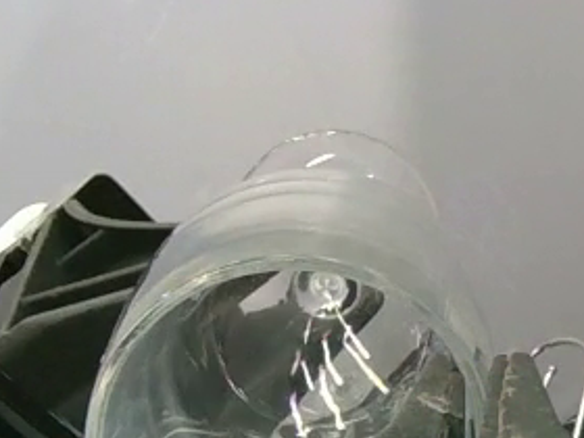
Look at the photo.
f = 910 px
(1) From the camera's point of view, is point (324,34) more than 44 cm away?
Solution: yep
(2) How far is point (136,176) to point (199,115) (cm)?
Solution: 6.9
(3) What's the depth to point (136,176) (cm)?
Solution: 78.2
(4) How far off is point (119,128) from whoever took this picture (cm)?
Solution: 77.2
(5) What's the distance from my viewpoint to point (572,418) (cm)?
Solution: 95.8
